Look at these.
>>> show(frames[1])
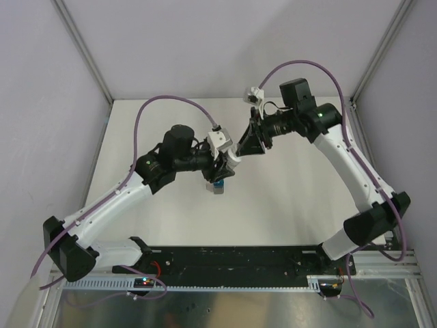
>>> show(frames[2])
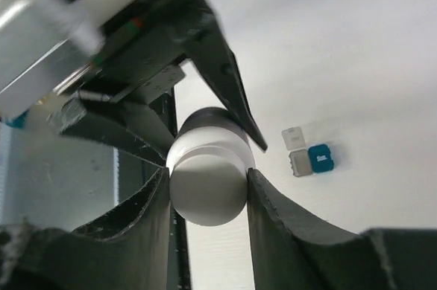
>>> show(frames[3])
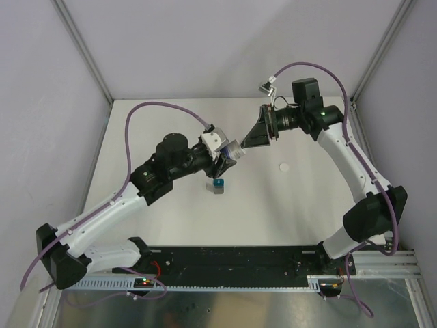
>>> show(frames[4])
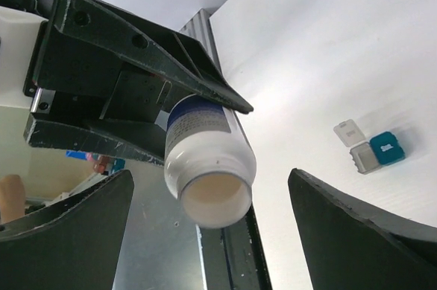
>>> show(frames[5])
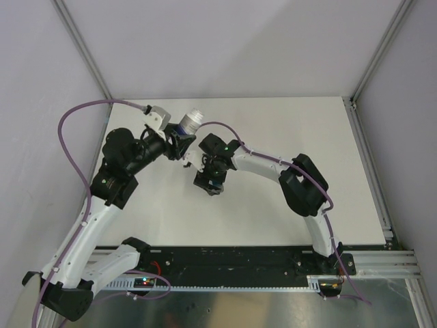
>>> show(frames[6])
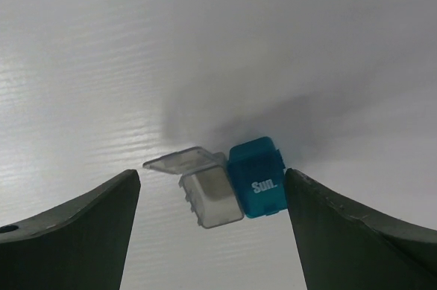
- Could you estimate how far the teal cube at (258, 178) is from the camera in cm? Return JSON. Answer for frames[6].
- {"answer_cm": 15.8}
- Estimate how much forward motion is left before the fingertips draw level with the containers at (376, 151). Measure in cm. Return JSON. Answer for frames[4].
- {"answer_cm": 14.7}
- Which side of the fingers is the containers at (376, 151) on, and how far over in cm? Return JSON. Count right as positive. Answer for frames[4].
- {"right_cm": 21.4}
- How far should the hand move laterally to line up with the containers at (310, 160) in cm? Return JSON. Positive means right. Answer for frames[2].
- {"right_cm": 14.5}
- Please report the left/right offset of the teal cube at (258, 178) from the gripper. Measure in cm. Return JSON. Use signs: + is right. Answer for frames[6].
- {"right_cm": 2.6}
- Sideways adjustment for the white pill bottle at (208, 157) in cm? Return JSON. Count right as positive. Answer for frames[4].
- {"right_cm": -0.1}
